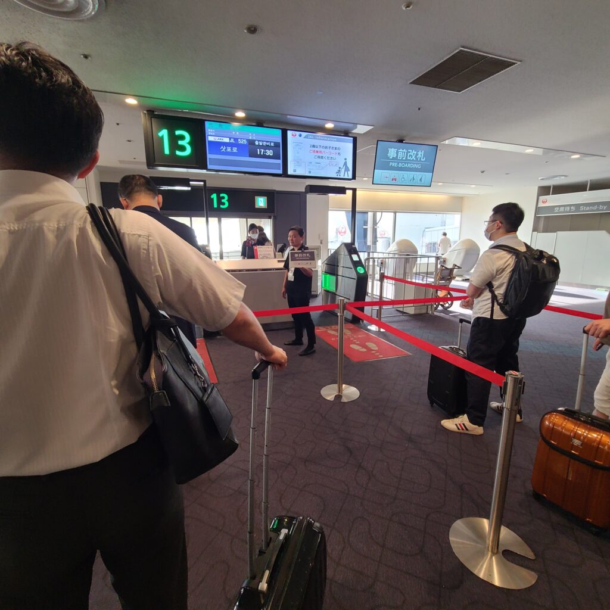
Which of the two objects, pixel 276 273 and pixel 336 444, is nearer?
pixel 336 444

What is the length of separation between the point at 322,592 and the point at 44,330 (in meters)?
1.32

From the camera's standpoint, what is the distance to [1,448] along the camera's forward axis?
64 centimetres

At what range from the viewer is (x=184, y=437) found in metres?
0.72

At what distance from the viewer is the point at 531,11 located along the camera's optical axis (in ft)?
7.75

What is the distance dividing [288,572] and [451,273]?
6.97 m

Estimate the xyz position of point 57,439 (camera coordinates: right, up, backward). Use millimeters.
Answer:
(-507, -275, -659)

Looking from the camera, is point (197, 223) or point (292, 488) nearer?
point (292, 488)

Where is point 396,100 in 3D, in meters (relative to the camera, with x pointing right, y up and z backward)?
(1.13, 2.54, -3.99)

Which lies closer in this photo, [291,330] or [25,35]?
[25,35]

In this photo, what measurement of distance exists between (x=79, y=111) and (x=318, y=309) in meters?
2.70

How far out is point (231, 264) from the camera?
5.48m

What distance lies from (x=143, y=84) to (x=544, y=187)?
44.0ft

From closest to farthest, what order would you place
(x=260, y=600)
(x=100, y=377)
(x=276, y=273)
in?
1. (x=100, y=377)
2. (x=260, y=600)
3. (x=276, y=273)

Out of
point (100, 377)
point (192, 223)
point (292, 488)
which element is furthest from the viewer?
point (192, 223)

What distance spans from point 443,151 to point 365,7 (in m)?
5.02

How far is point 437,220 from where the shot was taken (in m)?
15.1

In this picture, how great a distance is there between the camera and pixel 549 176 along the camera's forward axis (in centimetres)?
955

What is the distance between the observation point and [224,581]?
1536 mm

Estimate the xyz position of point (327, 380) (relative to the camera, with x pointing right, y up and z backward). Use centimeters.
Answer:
(26, -85, -360)

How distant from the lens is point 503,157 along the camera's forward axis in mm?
7062

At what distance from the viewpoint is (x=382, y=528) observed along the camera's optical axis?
180cm

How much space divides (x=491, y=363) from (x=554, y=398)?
124cm
